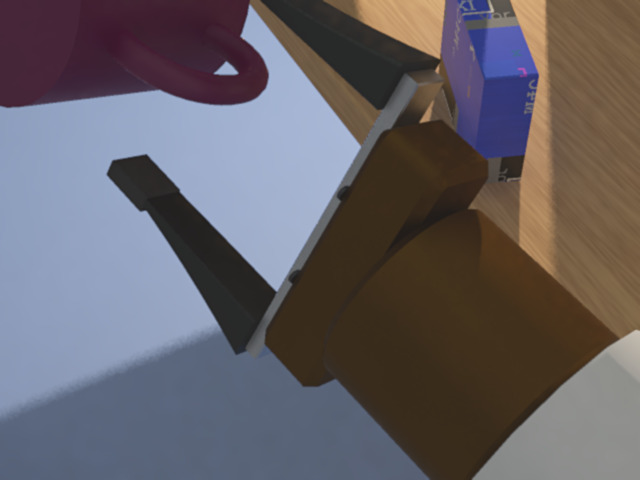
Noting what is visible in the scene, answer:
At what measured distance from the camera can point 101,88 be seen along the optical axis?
0.384 meters

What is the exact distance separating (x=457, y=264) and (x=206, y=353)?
1.102 metres

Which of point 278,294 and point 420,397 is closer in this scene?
point 420,397

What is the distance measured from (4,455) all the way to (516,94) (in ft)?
2.983

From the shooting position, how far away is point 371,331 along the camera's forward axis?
307 mm

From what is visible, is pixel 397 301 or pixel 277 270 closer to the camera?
pixel 397 301

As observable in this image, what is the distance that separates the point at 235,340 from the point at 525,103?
10.46 inches

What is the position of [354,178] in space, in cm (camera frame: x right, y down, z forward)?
(1.0, -1.8, 32.6)

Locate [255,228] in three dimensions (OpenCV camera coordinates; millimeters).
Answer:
(-86, -15, 1522)

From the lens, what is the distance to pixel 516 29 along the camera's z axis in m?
0.589

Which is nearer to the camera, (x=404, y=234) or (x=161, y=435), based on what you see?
(x=404, y=234)

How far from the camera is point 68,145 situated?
1631 mm

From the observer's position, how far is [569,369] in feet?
0.953

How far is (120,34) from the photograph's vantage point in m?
0.361

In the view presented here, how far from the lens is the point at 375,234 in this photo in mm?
321

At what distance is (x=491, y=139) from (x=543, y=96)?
0.294ft

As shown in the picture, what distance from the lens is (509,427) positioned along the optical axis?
11.34 inches
